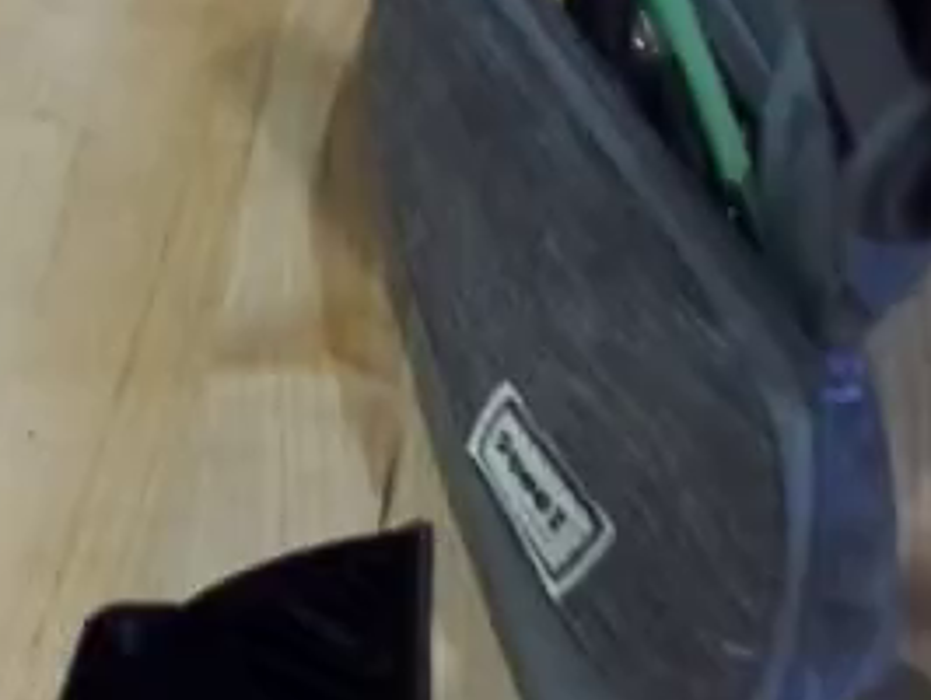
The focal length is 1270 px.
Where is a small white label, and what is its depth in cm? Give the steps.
Pixel: (561, 519)
Edge pixels: (489, 400), (587, 570)
Apparent span = sqrt((587 - 489)**2 + (570 - 400)**2) = 196 px
Real span ~ 3.9 cm
Distance = focal length * real span / apparent span = 1270 * 3.9 / 196 = 25.3 cm
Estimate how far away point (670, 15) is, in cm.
29.9
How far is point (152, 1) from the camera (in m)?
0.36
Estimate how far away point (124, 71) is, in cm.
35.0
